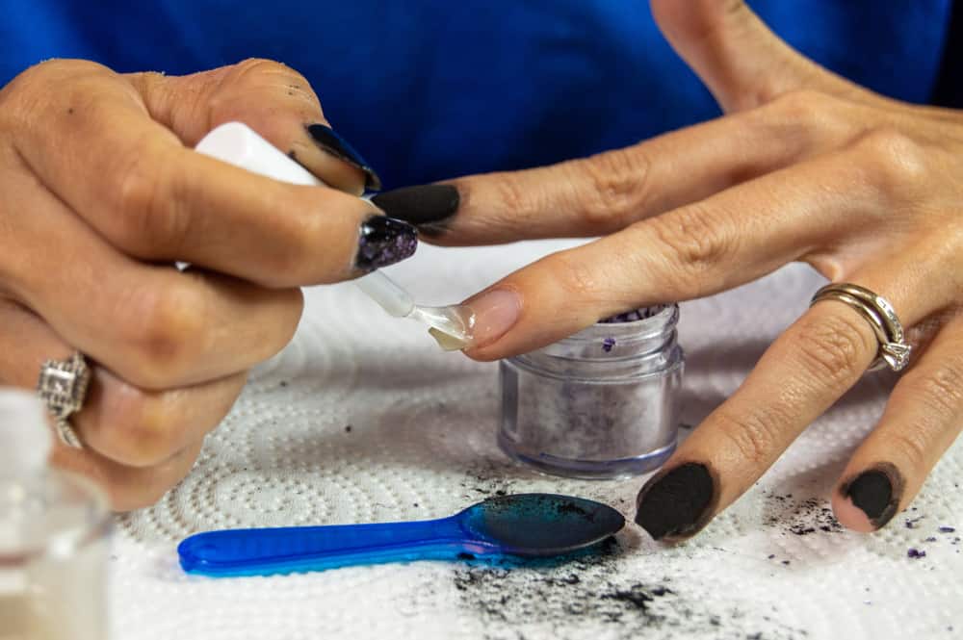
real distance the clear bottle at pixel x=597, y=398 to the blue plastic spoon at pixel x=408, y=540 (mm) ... 53
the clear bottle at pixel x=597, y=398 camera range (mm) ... 324
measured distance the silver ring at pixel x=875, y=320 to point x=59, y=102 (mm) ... 169
